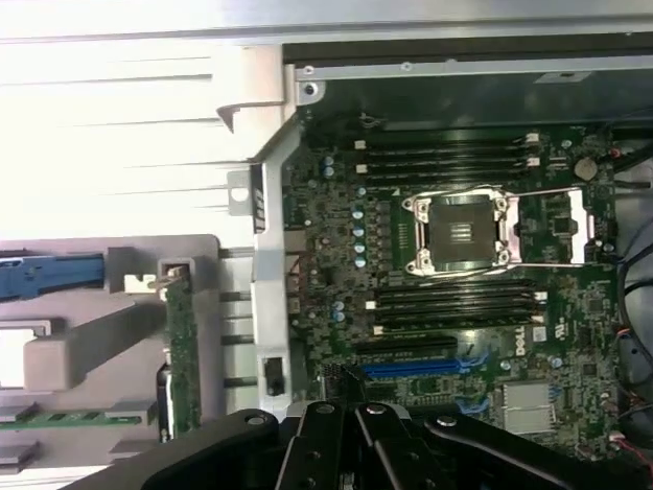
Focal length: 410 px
depth to the surface at (x=282, y=397): 21.0 centimeters
nearer of the surface at (x=552, y=312) and the surface at (x=70, y=280): the surface at (x=70, y=280)
farther from viewpoint the surface at (x=519, y=396) vs the surface at (x=235, y=113): the surface at (x=519, y=396)
depth reading for the surface at (x=230, y=322): 37.6 centimeters
